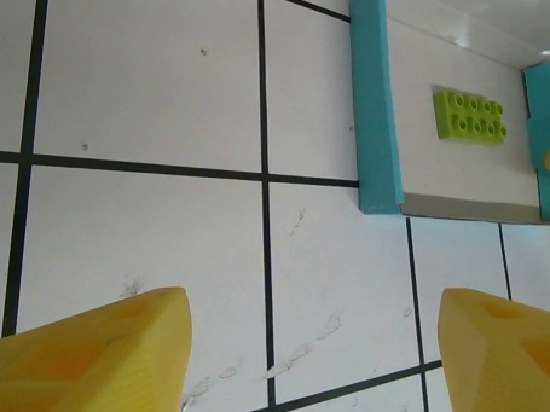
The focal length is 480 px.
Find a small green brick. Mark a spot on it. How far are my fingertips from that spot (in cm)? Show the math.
Where the fingertips would meet: at (313, 310), depth ≈ 9.4 cm
Small green brick: at (468, 119), depth ≈ 32.6 cm
Ahead = object depth - fingertip depth = 32.6 - 9.4 = 23.2 cm
Right of the fingertips ≈ 10.9 cm
Down from the fingertips ≈ -4.6 cm
Straight-line distance = √(ahead² + right² + down²) = √(23.2² + 10.9² + (-4.6)²) = 26.0 cm
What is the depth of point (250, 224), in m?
0.215
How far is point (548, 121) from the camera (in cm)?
39.2
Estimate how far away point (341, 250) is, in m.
0.245
